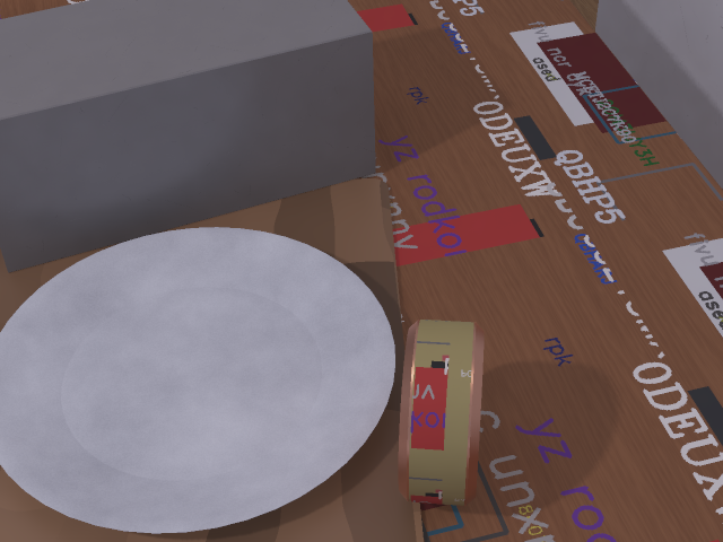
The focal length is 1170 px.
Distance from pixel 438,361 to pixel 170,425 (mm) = 160 millimeters
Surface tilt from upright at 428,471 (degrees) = 11°
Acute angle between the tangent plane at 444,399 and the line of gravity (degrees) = 57°
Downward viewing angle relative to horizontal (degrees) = 42°
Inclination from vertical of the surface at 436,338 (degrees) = 80°
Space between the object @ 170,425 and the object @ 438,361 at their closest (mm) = 11 millimeters
